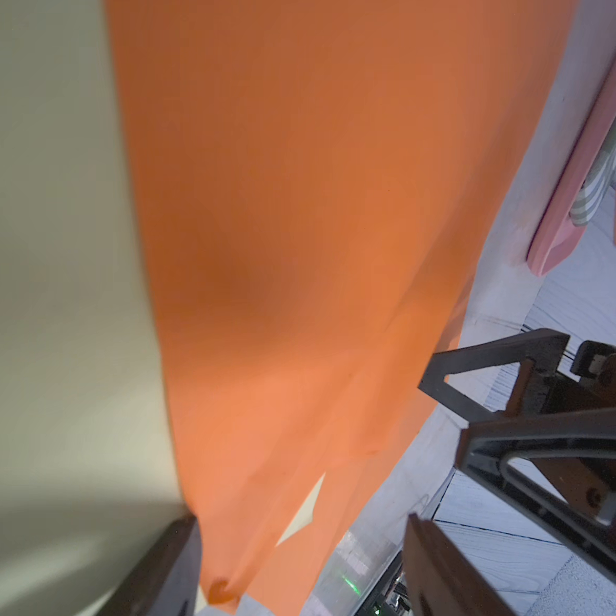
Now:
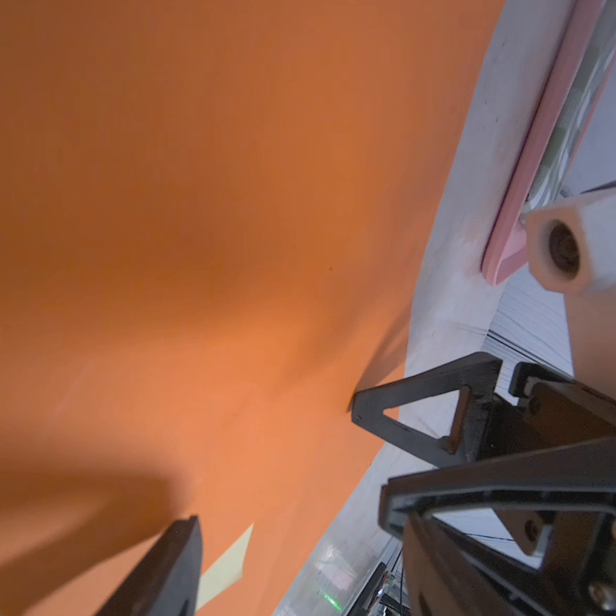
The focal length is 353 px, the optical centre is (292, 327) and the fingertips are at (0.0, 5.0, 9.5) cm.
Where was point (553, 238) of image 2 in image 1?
out of view
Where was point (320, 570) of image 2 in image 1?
[344, 558]
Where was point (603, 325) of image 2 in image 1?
out of view
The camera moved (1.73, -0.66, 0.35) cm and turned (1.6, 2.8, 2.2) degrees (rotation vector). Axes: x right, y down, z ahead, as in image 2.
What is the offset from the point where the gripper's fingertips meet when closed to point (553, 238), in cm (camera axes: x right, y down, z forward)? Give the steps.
Match in image 1: out of view, so can't triangulate
Depth by eye ≈ 12.6 cm
Right of the camera ≈ 9.3 cm
Down from the camera ≈ -3.0 cm
From the fingertips = (right, down, depth) - fingertips = (9.3, -3.0, 12.6) - (0.0, 5.0, 9.5) = (9.3, -8.0, 3.1) cm
Is that point where the fingertips would close? no
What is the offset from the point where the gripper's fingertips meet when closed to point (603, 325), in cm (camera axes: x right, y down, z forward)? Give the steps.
Match in image 1: out of view, so can't triangulate
Depth by eye ≈ 12.8 cm
Right of the camera = (x - centre x) * depth / focal length = (603 - 292) * 12.8 / 353 = 11.3 cm
Down from the camera = (y - centre y) * depth / focal length = (325 - 327) * 12.8 / 353 = -0.1 cm
From the fingertips = (right, down, depth) - fingertips = (11.3, -0.1, 12.8) - (0.0, 5.0, 9.5) = (11.3, -5.1, 3.3) cm
Is that point where the fingertips would close? no
